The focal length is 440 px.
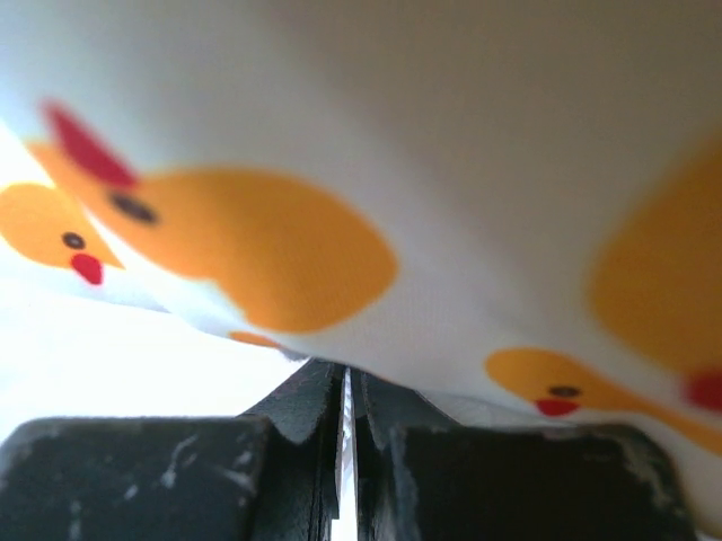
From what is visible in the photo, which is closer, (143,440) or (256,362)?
(143,440)

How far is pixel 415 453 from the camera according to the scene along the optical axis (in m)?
0.032

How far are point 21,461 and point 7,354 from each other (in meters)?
0.196

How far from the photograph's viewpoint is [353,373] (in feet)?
0.344

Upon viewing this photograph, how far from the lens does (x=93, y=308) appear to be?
0.170m

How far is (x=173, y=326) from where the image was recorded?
16.5cm

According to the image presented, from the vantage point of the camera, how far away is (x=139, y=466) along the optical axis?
3.1cm

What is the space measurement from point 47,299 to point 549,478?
197mm

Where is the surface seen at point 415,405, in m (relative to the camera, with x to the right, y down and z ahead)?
(0.011, 0.025, 0.086)

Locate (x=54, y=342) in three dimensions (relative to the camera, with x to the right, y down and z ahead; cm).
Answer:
(-12.4, 2.7, 17.7)

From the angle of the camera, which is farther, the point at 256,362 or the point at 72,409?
the point at 72,409

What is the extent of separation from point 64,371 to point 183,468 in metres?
0.185

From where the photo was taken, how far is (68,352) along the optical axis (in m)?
0.176

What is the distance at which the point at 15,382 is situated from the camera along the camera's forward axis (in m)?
0.185

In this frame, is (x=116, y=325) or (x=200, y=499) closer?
(x=200, y=499)

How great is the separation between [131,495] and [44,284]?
0.178 m

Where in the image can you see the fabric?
(450, 135)

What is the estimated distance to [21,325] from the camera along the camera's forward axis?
0.178 meters
